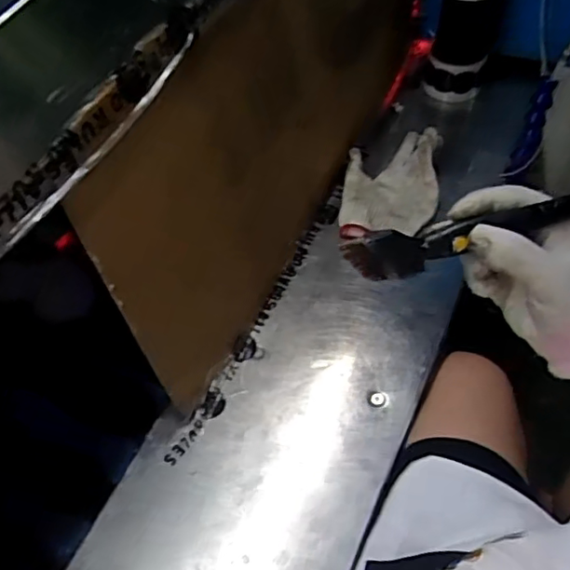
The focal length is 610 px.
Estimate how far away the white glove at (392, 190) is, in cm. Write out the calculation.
Opposite edges: (411, 131), (410, 235)
True span ≈ 12.9 cm
Apparent span = √((411 − 410)² + (235 − 131)²) = 104 px
Distance = focal length × true span / apparent span = 610 × 12.9 / 104 = 75.7 cm
